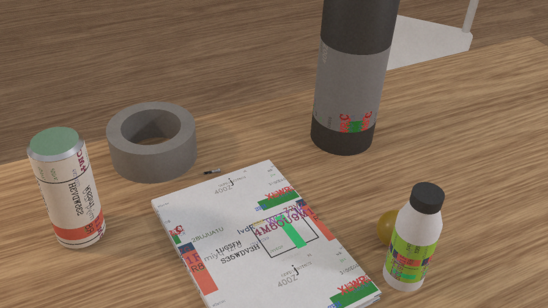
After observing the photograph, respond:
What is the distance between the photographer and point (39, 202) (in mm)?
631

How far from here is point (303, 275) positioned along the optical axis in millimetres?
550

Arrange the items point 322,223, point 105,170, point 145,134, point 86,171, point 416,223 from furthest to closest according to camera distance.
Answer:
point 145,134
point 105,170
point 322,223
point 86,171
point 416,223

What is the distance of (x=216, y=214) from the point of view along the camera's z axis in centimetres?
61.2

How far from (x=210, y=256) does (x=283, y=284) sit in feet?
0.279

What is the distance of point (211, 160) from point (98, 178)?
14.5 centimetres

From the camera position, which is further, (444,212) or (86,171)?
(444,212)

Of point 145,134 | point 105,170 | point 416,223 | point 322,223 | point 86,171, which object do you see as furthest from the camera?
point 145,134

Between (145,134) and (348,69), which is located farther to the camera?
(145,134)

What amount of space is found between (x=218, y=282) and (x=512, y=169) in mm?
427

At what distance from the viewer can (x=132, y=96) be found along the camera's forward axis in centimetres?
230.0

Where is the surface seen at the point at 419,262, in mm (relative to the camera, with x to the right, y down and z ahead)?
(144, 107, 520)

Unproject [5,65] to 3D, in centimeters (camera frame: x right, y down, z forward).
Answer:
(-125.1, -41.1, 245.5)

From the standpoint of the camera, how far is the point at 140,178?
2.157ft

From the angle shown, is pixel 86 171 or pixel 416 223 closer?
pixel 416 223

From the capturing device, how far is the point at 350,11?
0.587 metres

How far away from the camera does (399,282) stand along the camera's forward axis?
545mm

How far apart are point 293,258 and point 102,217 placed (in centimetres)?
21.6

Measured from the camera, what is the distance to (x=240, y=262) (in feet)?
1.838

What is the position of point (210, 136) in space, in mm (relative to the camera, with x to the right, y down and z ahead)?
(-90, -24, 739)

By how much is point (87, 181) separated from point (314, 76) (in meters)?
2.020

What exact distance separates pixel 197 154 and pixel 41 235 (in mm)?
215

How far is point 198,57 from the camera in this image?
2571mm
